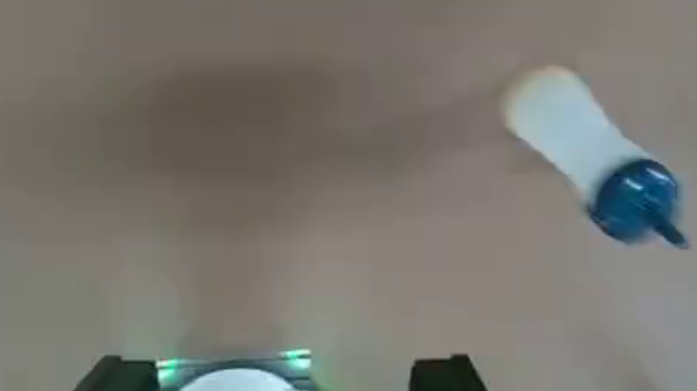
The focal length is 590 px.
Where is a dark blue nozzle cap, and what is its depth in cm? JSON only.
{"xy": [635, 205], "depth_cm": 39.1}
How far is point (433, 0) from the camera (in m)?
0.462
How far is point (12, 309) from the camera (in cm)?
56.8
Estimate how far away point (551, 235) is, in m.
0.622
